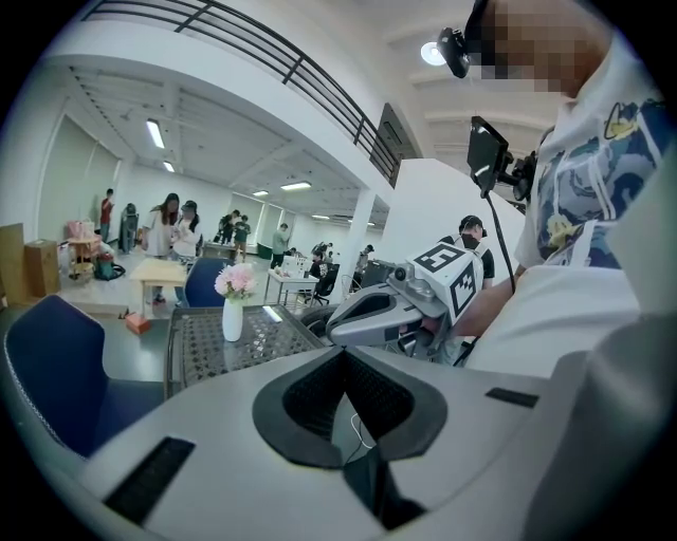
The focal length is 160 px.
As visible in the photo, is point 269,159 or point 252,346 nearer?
point 252,346

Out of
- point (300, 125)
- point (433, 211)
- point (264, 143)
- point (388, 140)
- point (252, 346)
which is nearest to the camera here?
point (252, 346)

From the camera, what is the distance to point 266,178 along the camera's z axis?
4.016 metres

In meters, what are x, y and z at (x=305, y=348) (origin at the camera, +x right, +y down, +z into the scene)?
(-0.154, 0.353, 0.662)

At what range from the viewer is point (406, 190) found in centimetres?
334.0

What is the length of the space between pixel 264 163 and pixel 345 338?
3895 millimetres

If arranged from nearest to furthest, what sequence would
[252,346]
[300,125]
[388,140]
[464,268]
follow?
1. [464,268]
2. [252,346]
3. [300,125]
4. [388,140]

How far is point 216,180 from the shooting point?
435.1 cm

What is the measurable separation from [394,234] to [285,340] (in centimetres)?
339.5

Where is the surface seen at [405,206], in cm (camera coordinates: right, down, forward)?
(150.1, -143.6, 335.5)

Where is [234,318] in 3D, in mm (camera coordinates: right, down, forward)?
(-398, 187, 526)

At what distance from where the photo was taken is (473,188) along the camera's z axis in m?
2.574

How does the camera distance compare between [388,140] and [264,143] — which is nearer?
[264,143]

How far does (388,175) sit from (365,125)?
1346mm

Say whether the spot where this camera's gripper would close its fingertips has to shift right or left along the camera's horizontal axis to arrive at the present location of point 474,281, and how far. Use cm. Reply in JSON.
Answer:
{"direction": "right", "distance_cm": 15.6}

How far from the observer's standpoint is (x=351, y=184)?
352.9 centimetres

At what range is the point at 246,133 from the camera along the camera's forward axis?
197.1 centimetres

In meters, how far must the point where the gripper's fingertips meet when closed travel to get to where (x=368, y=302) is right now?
0.106

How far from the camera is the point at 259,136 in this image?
2.064m

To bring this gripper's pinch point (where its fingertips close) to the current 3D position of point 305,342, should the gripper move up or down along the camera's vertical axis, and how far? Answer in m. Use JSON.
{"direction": "down", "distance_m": 0.296}

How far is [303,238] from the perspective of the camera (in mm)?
5486

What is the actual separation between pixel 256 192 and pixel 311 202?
6.209 feet

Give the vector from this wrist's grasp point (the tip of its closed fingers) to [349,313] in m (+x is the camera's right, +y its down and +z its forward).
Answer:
(0.004, 0.001, 0.082)

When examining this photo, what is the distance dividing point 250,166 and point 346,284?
3.849 m

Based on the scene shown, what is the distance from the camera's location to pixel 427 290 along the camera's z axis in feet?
0.573

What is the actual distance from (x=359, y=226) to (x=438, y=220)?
1.723m

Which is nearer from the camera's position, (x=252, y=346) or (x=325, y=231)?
(x=252, y=346)
